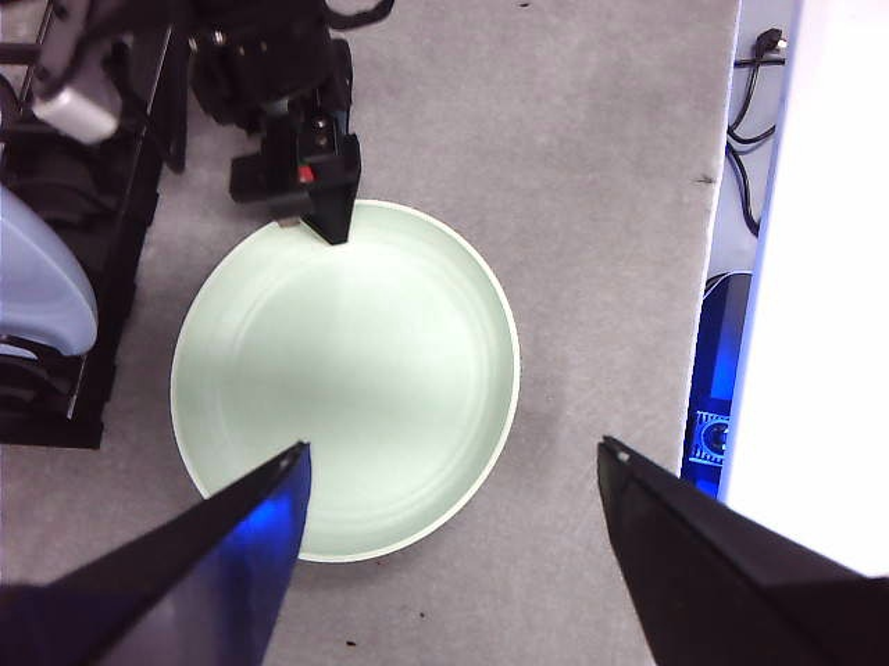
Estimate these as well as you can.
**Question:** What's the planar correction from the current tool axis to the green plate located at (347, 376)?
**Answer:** 6.2 centimeters to the left; 8.0 centimeters down

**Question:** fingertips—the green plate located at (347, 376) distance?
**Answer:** 24.2 centimeters

